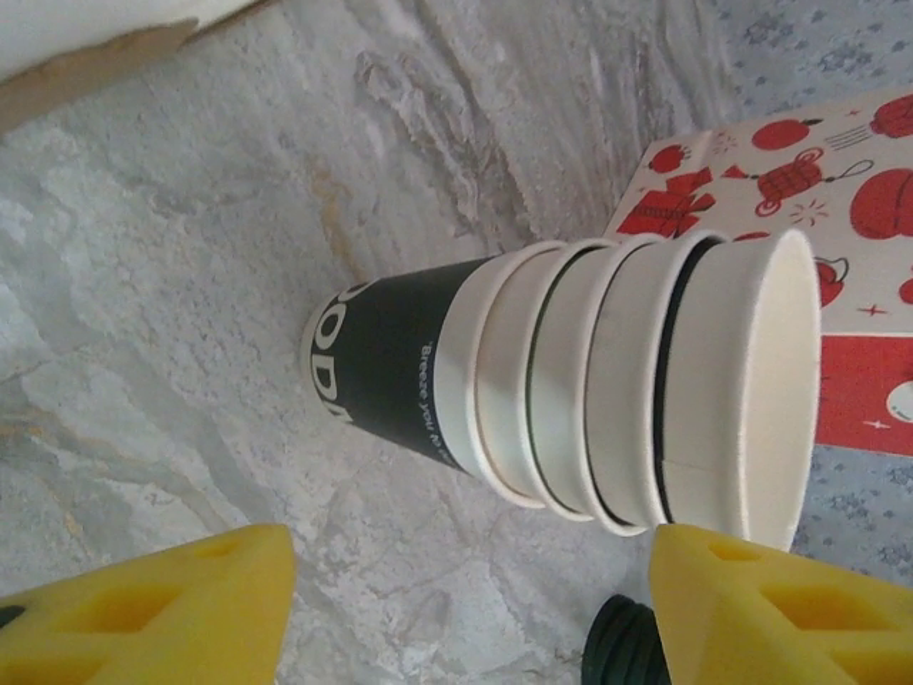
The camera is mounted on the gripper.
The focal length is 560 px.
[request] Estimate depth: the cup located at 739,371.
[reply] Roughly 111 mm
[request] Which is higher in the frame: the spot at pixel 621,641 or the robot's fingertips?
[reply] The robot's fingertips
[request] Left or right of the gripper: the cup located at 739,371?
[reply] Right
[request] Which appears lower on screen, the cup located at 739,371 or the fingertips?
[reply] The fingertips
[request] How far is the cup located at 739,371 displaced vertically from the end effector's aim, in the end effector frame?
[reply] Up: 19 mm
